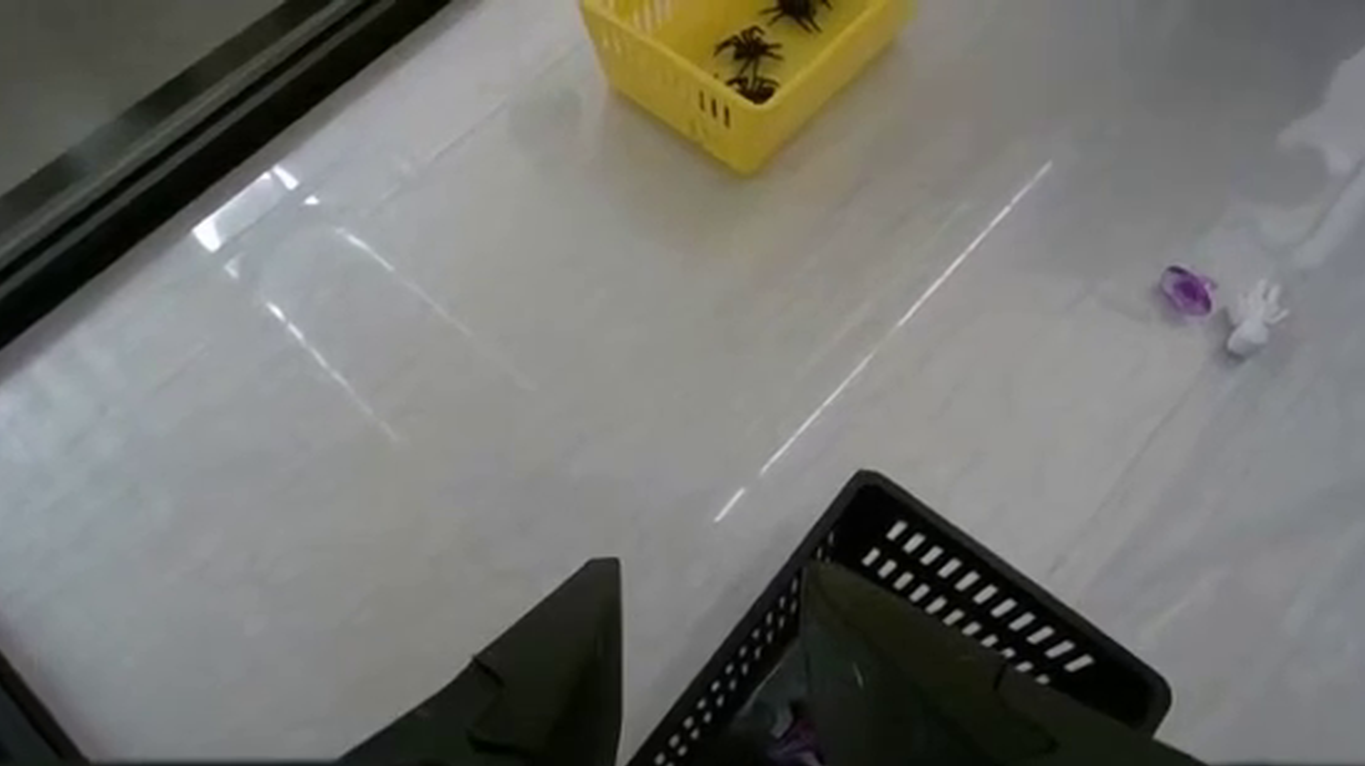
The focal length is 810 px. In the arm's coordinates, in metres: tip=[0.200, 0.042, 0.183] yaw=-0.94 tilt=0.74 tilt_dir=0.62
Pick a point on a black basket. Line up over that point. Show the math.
Black basket: at (878, 533)
Going straight down, the gripper lands at: (672, 698)
Offset right in the picture ~ 0.072 m
Offset up in the picture ~ 0.056 m
Picture right, in the arm's axes = (cos(yaw), sin(yaw)) = (cos(-0.94), sin(-0.94)) = (0.590, -0.808)
Picture up, in the arm's axes = (-sin(yaw), cos(yaw)) = (0.808, 0.590)
Move = offset right * picture right + offset up * picture up = 0.072 * (0.590, -0.808) + 0.056 * (0.808, 0.590) = (0.088, -0.025) m
New position = tip + move = (0.200, 0.042) + (0.088, -0.025) = (0.288, 0.017) m
Distance to move = sqrt(0.088**2 + (-0.025)**2) = 0.091 m
Lined up already (within 0.02 m)? 0.091 >= 0.02, so no
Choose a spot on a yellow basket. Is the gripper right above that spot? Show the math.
Yellow basket: at (642, 70)
Going straight down, the gripper lands at: (672, 698)
Offset right in the picture ~ -0.009 m
Offset up in the picture ~ 0.263 m
Picture right, in the arm's axes = (cos(yaw), sin(yaw)) = (cos(-0.94), sin(-0.94)) = (0.590, -0.808)
Picture up, in the arm's axes = (-sin(yaw), cos(yaw)) = (0.808, 0.590)
Move = offset right * picture right + offset up * picture up = -0.009 * (0.590, -0.808) + 0.263 * (0.808, 0.590) = (0.207, 0.162) m
New position = tip + move = (0.200, 0.042) + (0.207, 0.162) = (0.407, 0.204) m
Distance to move = sqrt(0.207**2 + 0.162**2) = 0.263 m
Lined up (within 0.02 m)? 0.263 >= 0.02, so no
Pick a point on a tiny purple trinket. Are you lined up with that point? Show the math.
Tiny purple trinket: at (1189, 287)
Going straight down, the gripper lands at: (672, 698)
Offset right in the picture ~ 0.226 m
Offset up in the picture ~ 0.173 m
Picture right, in the arm's axes = (cos(yaw), sin(yaw)) = (cos(-0.94), sin(-0.94)) = (0.590, -0.808)
Picture up, in the arm's axes = (-sin(yaw), cos(yaw)) = (0.808, 0.590)
Move = offset right * picture right + offset up * picture up = 0.226 * (0.590, -0.808) + 0.173 * (0.808, 0.590) = (0.273, -0.081) m
New position = tip + move = (0.200, 0.042) + (0.273, -0.081) = (0.473, -0.039) m
Distance to move = sqrt(0.273**2 + (-0.081)**2) = 0.285 m
Lined up (within 0.02 m)? 0.285 >= 0.02, so no
